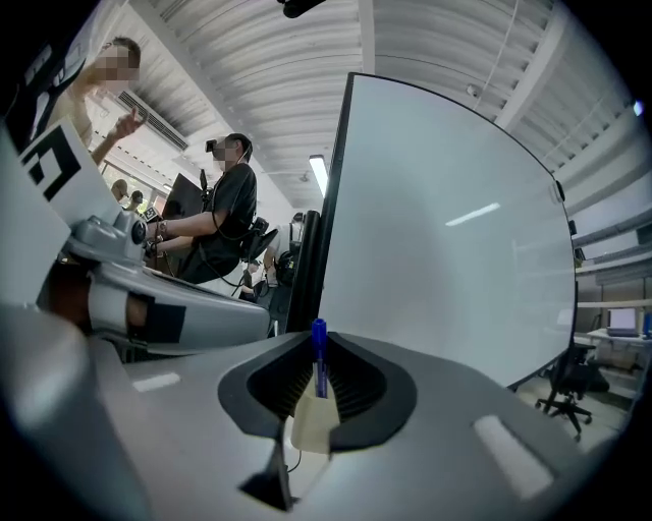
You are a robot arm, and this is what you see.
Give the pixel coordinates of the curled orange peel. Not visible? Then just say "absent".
absent
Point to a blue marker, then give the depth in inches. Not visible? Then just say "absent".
(x=320, y=357), 4 in
